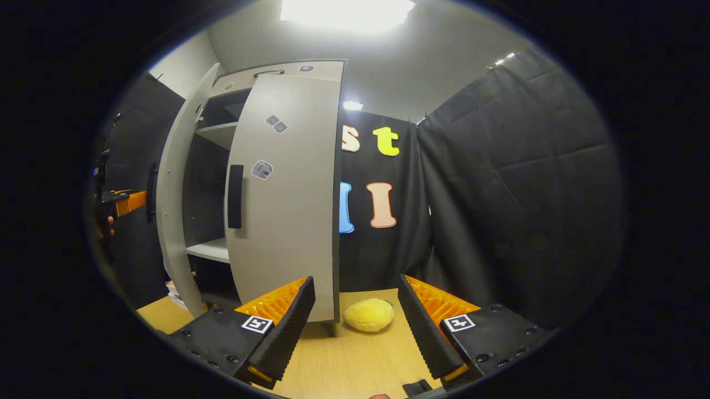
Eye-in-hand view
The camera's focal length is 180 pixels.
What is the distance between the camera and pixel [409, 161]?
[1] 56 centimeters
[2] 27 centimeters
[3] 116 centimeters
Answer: [3]
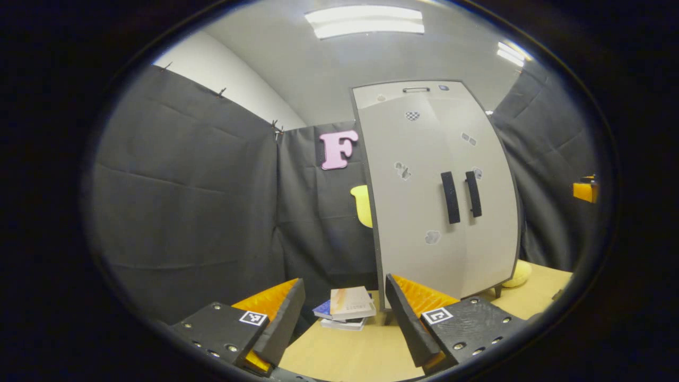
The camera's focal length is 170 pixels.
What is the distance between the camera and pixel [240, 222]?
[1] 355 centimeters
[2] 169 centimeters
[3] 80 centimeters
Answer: [3]
